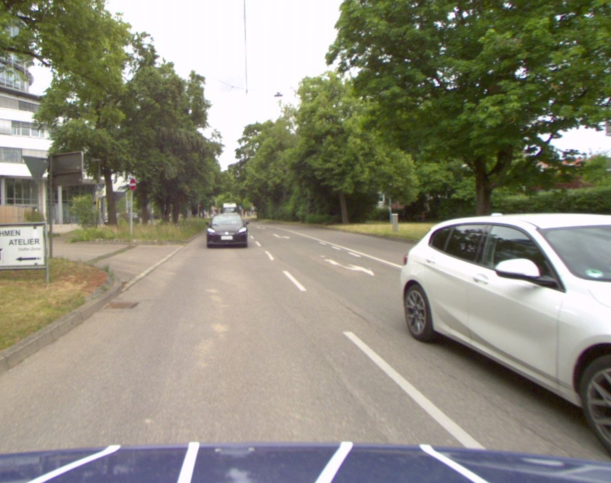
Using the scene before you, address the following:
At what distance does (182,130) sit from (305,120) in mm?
12958

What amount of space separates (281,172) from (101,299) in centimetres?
5022

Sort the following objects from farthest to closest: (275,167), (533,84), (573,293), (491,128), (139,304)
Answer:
(275,167) > (533,84) > (491,128) > (139,304) > (573,293)

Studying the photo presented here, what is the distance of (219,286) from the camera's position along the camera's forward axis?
10194mm

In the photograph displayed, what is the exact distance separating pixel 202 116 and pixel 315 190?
1722cm

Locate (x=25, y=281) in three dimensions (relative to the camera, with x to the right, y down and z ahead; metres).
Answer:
(-5.63, 0.85, 8.12)

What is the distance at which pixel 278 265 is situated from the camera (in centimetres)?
1419

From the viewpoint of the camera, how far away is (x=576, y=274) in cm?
521

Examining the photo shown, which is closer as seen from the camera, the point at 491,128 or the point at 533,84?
the point at 491,128

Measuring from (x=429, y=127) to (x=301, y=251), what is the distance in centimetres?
842

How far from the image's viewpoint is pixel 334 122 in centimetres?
3844

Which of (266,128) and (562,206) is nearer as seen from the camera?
(562,206)

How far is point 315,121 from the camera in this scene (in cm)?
3662

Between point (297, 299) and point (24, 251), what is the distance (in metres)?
5.17

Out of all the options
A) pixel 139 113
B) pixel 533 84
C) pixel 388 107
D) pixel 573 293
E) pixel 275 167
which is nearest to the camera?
pixel 573 293

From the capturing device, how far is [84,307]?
685cm

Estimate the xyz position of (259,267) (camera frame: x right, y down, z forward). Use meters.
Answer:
(-1.51, 0.79, 13.92)

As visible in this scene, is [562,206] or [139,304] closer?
[139,304]

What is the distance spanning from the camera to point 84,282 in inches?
335

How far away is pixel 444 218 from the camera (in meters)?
48.8

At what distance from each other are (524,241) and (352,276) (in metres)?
7.52

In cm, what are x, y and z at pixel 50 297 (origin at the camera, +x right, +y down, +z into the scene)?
(-439, 99, 706)

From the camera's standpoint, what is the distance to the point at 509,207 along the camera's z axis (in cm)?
4222
